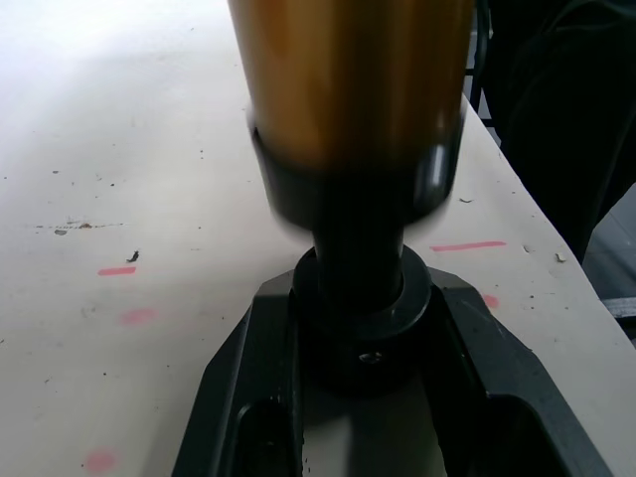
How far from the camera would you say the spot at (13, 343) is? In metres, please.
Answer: 0.099
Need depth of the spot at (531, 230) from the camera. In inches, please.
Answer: 4.8
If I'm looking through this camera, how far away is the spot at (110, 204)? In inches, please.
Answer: 5.3
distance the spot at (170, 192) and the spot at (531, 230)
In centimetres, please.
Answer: 12.2
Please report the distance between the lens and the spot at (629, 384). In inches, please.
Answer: 3.4
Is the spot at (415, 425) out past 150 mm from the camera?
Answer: No
